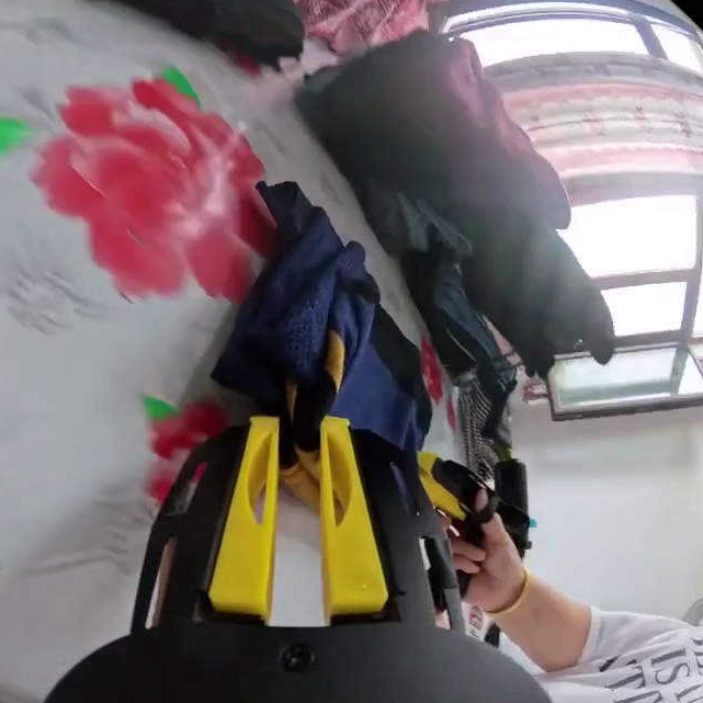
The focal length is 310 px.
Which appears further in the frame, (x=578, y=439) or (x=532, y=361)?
(x=578, y=439)

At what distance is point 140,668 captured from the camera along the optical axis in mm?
25

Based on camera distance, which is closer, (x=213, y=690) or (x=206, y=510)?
(x=213, y=690)

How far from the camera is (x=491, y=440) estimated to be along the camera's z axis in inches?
33.54

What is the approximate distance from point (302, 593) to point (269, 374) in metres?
0.148

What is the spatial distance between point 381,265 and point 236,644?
455 millimetres

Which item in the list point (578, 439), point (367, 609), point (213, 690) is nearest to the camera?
point (213, 690)

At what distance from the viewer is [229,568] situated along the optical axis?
55mm

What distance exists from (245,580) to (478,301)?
0.629 m

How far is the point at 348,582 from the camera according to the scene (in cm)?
5.7

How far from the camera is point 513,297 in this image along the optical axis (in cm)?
56.1

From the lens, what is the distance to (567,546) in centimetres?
172.0

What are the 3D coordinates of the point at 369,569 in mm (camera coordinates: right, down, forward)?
(6, 50, 60)

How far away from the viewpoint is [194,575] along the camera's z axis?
0.051 metres

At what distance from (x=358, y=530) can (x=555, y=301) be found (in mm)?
618

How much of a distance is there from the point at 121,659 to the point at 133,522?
0.086 meters

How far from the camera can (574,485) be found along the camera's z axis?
1.990 metres

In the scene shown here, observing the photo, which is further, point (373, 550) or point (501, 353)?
point (501, 353)

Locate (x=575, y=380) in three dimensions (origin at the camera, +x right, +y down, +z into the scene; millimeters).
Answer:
(1944, 143, 2326)

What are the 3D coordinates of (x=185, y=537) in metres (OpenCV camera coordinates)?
(-0.041, 0.045, 0.059)

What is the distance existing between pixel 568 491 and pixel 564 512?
0.170 meters

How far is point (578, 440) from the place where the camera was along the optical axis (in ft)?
7.094

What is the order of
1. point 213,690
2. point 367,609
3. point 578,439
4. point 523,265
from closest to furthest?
point 213,690 < point 367,609 < point 523,265 < point 578,439
